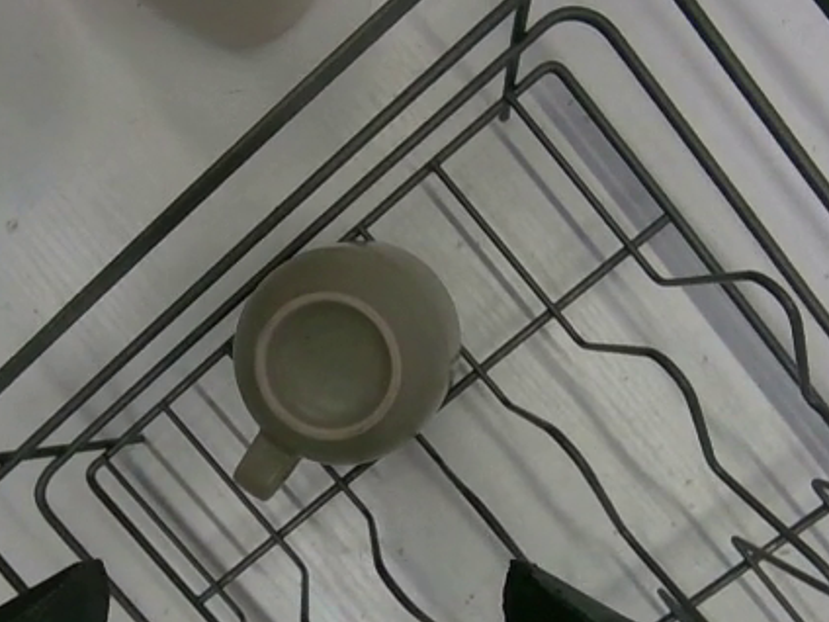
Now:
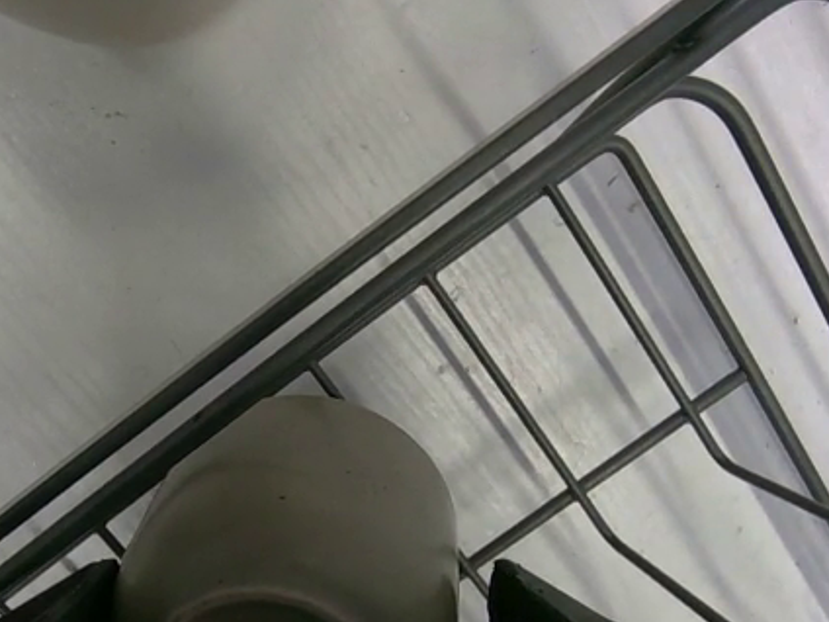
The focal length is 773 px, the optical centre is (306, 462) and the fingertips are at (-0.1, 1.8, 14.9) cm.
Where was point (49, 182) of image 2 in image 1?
[194, 137]
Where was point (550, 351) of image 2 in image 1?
[537, 226]
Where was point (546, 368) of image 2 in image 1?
[536, 238]
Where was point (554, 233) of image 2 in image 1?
[529, 142]
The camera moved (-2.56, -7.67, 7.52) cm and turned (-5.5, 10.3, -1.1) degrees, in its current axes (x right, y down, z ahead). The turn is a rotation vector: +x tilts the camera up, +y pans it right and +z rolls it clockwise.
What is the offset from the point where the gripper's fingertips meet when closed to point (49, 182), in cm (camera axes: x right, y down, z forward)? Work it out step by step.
Same point in image 1: (194, 137)
Lens distortion: small
With the camera's turn undone = (194, 137) rotated by (5.5, -10.3, 1.1) degrees = (45, 25)
Disparity in y = 25 - 182 = -157 px
Pixels from centre = 25 - 462 = -437 px
Depth = (focal length · move down - pixels from centre · move ahead) / disparity = (773 · (-7.67) - (-437) · 7.52) / (-157) = (-5928.91 - (-3286.24)) / (-157) = -2642.67 / (-157) = 16.8 cm
Right of the camera = (x - centre x) · depth / focal length = (49 - 306) · 16.8 / 773 = -5.6 cm
Down from the camera = (y - centre y) · depth / focal length = (182 - 462) · 16.8 / 773 = -6.1 cm
From the fingertips = (right, down, depth) - fingertips = (-5.6, -6.1, 16.8) - (-0.1, 1.8, 14.9) = (-5.5, -7.9, 1.9) cm
If I closed now, would that point be between the fingertips? no
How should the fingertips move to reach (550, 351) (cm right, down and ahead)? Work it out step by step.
Same point in image 1: (537, 226)
Lens distortion: small
With the camera's turn undone = (537, 226) rotated by (5.5, -10.3, 1.1) degrees = (402, 156)
Disparity in y = 156 - 351 = -195 px
Pixels from centre = 156 - 462 = -306 px
Depth = (focal length · move down - pixels from centre · move ahead) / disparity = (773 · (-7.67) - (-306) · 7.52) / (-195) = (-5928.91 - (-2301.12)) / (-195) = -3627.79 / (-195) = 18.6 cm
Right of the camera = (x - centre x) · depth / focal length = (550 - 306) · 18.6 / 773 = 5.9 cm
Down from the camera = (y - centre y) · depth / focal length = (351 - 462) · 18.6 / 773 = -2.7 cm
From the fingertips = (right, down, depth) - fingertips = (5.9, -2.7, 18.6) - (-0.1, 1.8, 14.9) = (6.0, -4.5, 3.7) cm
If I closed now, would that point be between the fingertips? no
